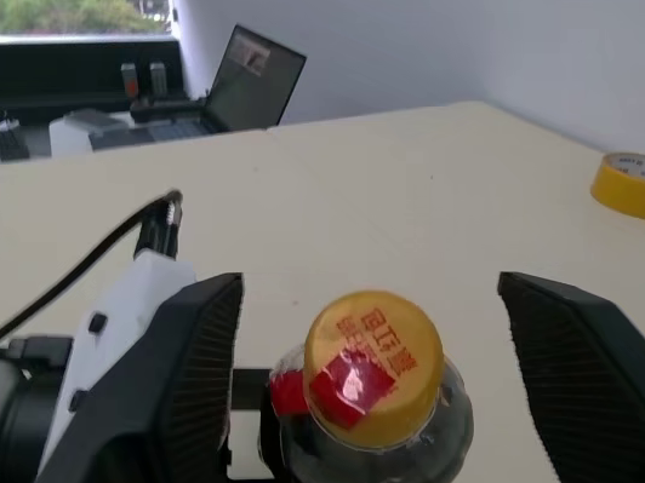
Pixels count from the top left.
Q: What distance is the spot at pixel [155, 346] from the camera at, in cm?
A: roughly 7.0 centimeters
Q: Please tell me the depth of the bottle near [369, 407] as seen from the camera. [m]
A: roughly 0.100 meters
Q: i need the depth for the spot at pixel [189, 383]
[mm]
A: roughly 68 millimeters
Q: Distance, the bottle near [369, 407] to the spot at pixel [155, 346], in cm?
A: roughly 4.9 centimeters
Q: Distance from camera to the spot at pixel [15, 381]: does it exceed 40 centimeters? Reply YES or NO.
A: NO
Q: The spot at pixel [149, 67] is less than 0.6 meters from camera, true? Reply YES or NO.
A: NO
